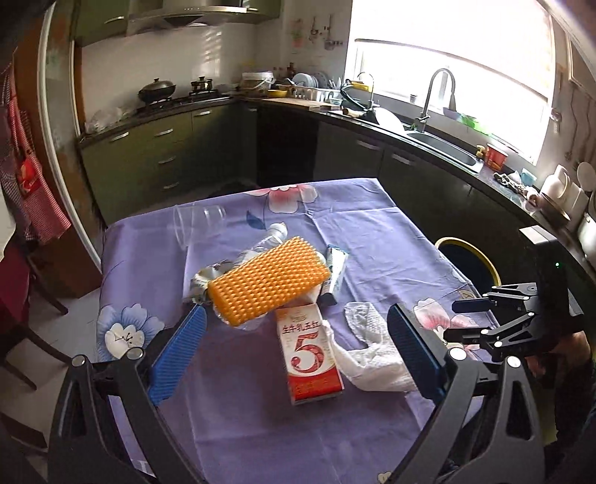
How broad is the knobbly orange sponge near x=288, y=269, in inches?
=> Around 2.4in, I'd say.
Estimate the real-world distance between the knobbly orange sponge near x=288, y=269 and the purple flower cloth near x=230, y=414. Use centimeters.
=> Looks like 18.2cm.
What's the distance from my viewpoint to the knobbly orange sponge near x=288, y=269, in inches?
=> Somewhere near 10.2in.
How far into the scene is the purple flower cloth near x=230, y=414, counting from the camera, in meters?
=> The camera is 0.194m from the purple flower cloth near x=230, y=414.
